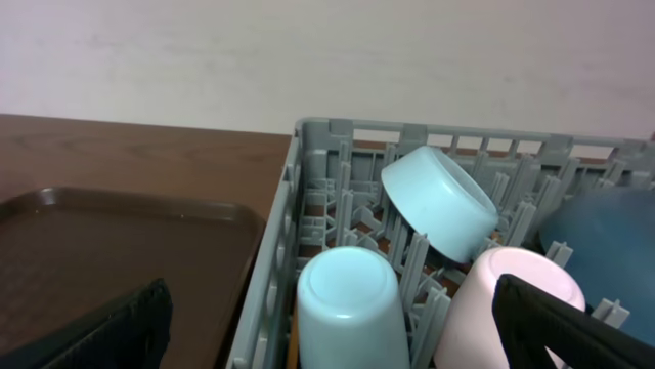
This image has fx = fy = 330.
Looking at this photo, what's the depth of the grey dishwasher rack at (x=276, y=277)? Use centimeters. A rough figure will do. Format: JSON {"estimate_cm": 22}
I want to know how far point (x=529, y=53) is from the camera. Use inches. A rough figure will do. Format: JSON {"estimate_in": 21}
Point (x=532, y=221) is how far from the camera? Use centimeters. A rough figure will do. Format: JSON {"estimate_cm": 34}
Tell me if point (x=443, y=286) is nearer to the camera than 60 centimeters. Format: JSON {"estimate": true}
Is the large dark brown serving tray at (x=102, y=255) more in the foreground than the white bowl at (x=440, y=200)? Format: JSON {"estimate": false}
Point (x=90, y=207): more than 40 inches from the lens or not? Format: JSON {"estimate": false}
